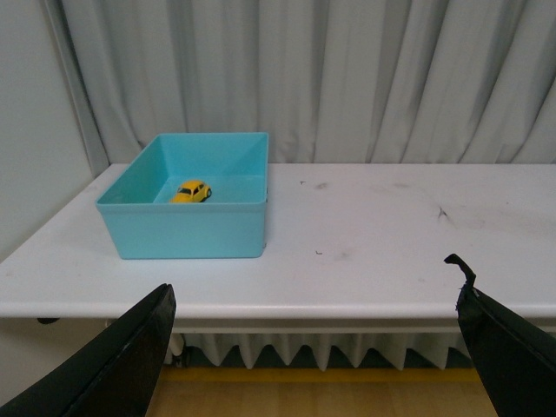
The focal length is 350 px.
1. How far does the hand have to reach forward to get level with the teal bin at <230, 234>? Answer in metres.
0.329 metres or so.
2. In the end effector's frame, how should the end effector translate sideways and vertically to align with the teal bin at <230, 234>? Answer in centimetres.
It's 7.4 centimetres to the left and 19.8 centimetres down in the gripper's frame.
